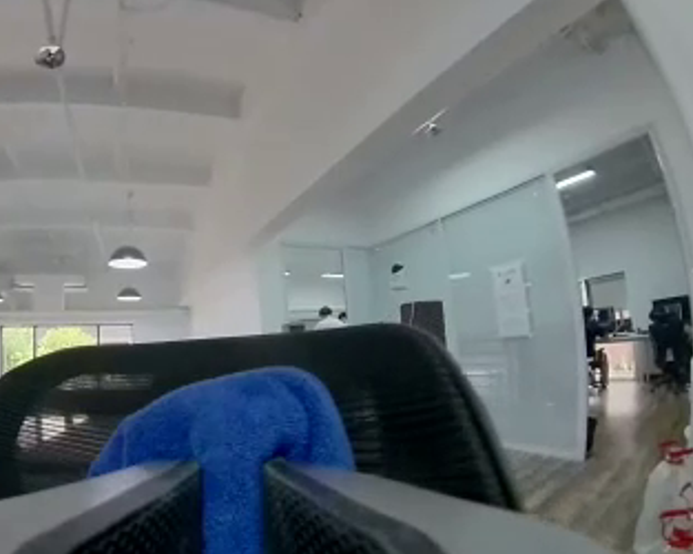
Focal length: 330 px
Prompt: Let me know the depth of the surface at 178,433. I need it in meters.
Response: Estimated at 0.096 meters.

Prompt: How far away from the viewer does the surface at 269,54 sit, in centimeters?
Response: Somewhere near 278.4 centimeters.

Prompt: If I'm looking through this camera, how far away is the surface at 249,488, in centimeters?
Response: Looks like 9.2 centimeters.

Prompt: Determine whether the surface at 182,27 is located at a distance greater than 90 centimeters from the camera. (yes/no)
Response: Yes

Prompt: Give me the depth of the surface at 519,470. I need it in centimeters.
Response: 251.2 centimeters or so.

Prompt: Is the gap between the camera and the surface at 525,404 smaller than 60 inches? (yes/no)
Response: No

